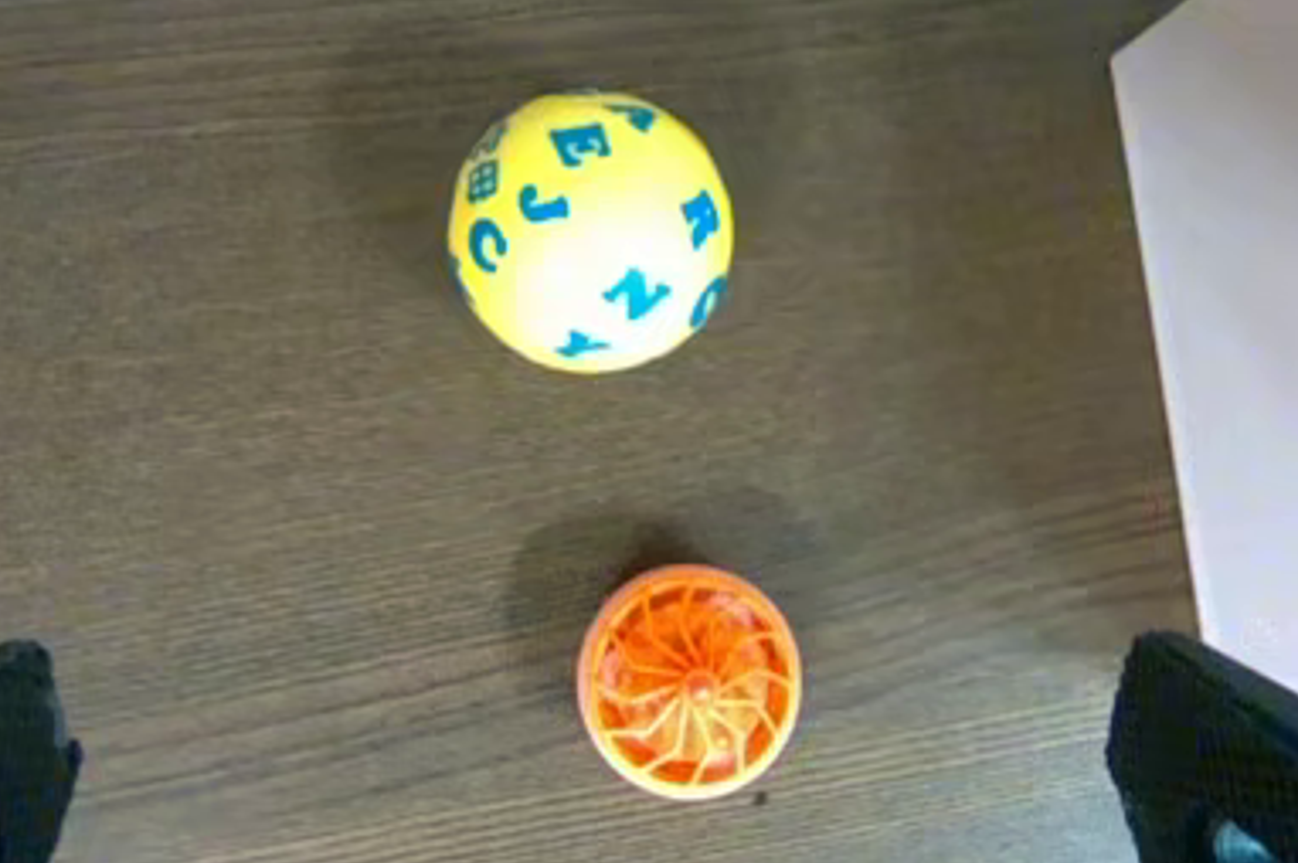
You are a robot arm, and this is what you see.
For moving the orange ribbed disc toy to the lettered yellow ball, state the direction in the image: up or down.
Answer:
Up.
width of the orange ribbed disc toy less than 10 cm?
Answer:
Yep.
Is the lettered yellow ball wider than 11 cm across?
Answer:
Nope.
